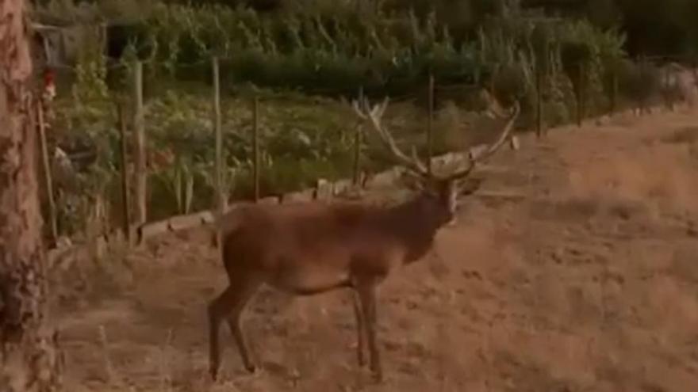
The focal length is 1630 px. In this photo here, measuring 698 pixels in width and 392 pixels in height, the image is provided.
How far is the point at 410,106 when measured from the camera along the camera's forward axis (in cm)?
1766

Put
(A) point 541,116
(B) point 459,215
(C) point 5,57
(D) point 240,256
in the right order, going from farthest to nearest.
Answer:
(A) point 541,116 → (B) point 459,215 → (D) point 240,256 → (C) point 5,57

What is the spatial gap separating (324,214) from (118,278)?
2.03 meters

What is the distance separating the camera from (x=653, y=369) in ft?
24.8

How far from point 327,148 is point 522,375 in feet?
20.5

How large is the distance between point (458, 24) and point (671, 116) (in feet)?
16.6

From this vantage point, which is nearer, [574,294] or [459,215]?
[574,294]

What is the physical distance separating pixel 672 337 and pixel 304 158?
18.3ft

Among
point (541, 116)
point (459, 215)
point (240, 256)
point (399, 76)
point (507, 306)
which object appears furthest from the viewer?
point (399, 76)

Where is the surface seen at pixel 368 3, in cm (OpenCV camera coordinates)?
(26, -262, 2212)

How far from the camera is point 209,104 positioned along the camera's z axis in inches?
680

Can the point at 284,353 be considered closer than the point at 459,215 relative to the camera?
Yes

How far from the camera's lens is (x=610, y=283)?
9.27m

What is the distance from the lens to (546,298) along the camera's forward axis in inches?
351

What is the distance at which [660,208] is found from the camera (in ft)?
37.9

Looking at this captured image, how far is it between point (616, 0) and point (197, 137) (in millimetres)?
10470

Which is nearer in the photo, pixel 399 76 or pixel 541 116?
pixel 541 116

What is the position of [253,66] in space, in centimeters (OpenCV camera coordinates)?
(-118, -160, 2003)

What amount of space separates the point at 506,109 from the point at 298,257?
10168mm

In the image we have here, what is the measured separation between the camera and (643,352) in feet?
25.7

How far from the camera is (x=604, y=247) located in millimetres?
10297

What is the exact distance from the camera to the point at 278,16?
22172mm

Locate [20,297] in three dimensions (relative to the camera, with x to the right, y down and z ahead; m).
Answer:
(-0.94, 0.29, 4.67)
